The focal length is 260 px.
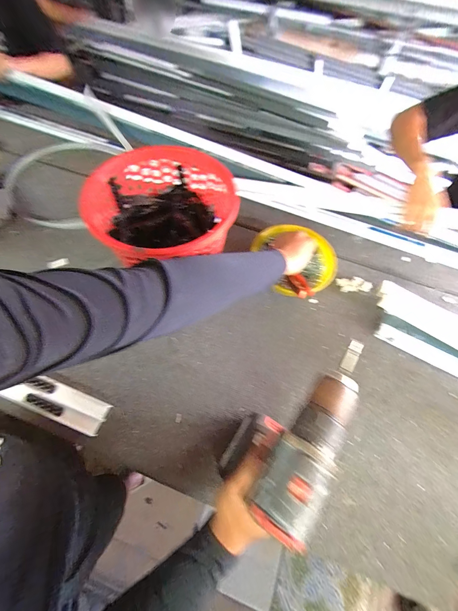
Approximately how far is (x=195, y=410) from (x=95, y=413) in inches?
7.46

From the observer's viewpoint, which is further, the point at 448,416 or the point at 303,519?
the point at 448,416

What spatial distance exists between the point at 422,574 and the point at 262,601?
121.7 cm

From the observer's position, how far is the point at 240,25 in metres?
1.457

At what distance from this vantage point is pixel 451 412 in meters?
0.565

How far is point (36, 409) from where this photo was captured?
0.505 metres

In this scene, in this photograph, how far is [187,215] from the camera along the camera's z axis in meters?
0.548

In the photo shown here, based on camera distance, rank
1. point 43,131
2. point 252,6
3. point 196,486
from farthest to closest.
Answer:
point 252,6, point 43,131, point 196,486

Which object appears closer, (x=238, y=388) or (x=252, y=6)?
(x=238, y=388)

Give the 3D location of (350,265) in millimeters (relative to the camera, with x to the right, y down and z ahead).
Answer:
(338, -112, 739)

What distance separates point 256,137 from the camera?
156.2 centimetres

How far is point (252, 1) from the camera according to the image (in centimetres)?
149.1

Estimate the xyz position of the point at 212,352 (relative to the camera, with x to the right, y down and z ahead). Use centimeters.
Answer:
(-3.7, 10.4, 59.0)

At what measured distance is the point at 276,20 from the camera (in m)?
1.420

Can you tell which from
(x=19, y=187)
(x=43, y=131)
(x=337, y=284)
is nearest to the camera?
(x=337, y=284)

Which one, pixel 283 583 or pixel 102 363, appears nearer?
pixel 102 363

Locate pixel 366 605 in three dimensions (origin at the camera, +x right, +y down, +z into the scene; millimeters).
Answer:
(659, 1435, 1265)

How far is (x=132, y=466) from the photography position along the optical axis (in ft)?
1.592

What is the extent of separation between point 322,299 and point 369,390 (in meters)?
0.234

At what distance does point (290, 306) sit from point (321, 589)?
1.544 meters

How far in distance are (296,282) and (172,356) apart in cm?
34.9

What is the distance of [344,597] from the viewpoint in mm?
1279

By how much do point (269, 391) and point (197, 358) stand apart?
0.169m
